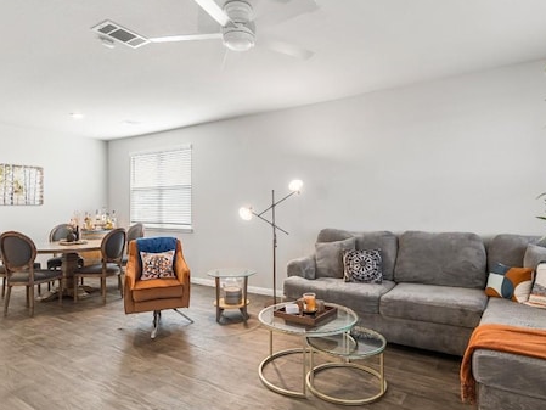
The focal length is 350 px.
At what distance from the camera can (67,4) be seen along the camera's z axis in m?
2.46

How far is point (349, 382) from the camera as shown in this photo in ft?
8.13

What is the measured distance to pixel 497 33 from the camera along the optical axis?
2.79 m

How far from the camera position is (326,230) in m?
4.23

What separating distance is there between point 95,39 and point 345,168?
2.88 metres

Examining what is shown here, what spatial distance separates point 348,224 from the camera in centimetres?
431

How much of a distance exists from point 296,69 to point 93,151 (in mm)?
5079

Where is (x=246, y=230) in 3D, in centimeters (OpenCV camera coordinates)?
(-39, 39, 521)

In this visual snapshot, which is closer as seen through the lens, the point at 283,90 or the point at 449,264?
the point at 449,264

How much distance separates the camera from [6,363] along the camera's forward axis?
115 inches

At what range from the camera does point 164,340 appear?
3371mm

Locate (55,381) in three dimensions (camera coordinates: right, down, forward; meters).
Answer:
(-1.59, 1.30, 2.60)

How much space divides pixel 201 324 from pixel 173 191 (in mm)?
2968

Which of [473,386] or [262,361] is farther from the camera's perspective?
[262,361]

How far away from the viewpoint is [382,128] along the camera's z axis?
4.12 meters

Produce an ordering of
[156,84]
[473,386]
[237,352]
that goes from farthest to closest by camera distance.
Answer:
[156,84] > [237,352] > [473,386]

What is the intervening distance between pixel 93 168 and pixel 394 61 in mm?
5949

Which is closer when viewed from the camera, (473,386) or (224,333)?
(473,386)

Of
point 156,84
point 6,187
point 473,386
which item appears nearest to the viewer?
point 473,386

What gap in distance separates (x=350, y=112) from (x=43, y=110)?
13.7 ft

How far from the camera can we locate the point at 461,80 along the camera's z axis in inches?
144

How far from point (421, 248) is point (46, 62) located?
4.07m

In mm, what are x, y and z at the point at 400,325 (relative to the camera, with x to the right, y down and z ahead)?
(1133, 1067, 3018)
